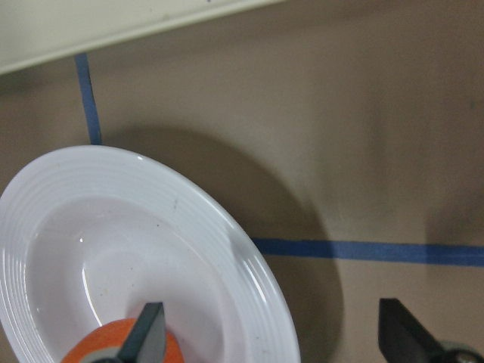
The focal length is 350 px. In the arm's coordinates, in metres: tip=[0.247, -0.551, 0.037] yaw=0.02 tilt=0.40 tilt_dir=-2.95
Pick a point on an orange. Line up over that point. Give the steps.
Orange: at (111, 334)
Going straight down, the gripper lands at: (273, 301)
Offset right in the image ≈ -0.096 m
Offset up in the image ≈ -0.036 m
Image right, in the arm's axes = (cos(yaw), sin(yaw)) = (cos(0.02), sin(0.02)) = (1.000, 0.020)
Image up, in the arm's axes = (-sin(yaw), cos(yaw)) = (-0.020, 1.000)
Move = offset right × image right + offset up × image up = -0.096 × (1.000, 0.020) + (-0.036) × (-0.020, 1.000) = (-0.095, -0.038) m
Goal = tip + move = (0.247, -0.551) + (-0.095, -0.038) = (0.152, -0.589) m
Distance to move = √((-0.095)² + (-0.038)²) = 0.102 m
Already lined up (within 0.02 m)? 0.102 ≥ 0.02, so no
